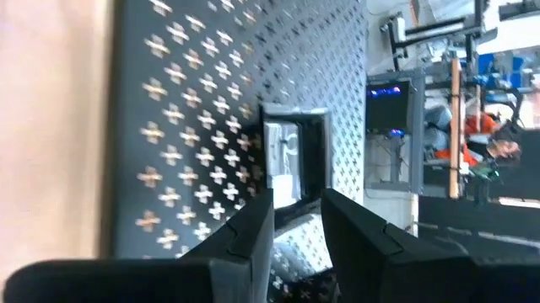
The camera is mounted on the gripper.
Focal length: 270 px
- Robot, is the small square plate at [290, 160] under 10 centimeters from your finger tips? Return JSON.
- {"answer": true}
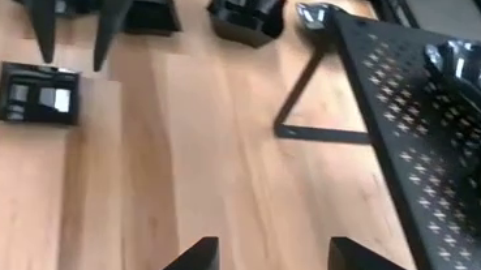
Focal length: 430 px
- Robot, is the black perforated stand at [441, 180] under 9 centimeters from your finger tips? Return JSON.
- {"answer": false}
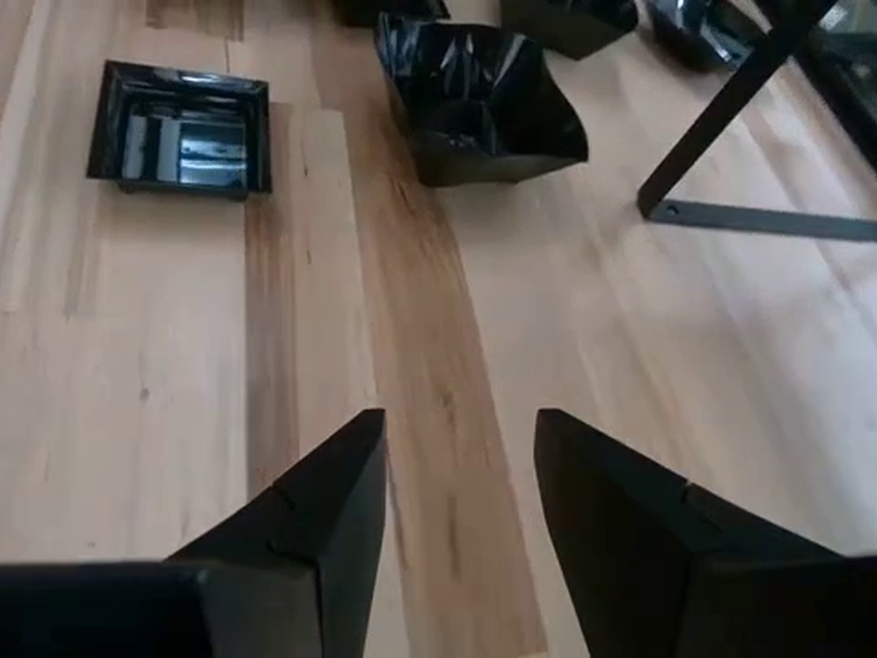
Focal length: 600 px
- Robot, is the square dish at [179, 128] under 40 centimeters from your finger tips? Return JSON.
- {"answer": true}
